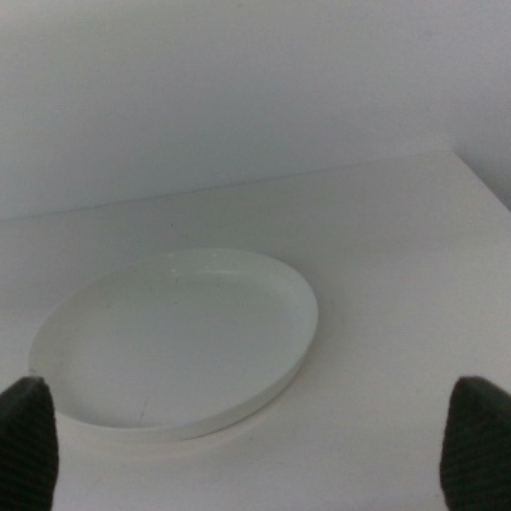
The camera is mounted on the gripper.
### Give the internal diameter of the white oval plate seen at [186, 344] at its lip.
0.179m

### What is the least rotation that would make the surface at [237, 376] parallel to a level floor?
0 deg

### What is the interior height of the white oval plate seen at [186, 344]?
0.014m

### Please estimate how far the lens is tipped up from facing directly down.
62 deg

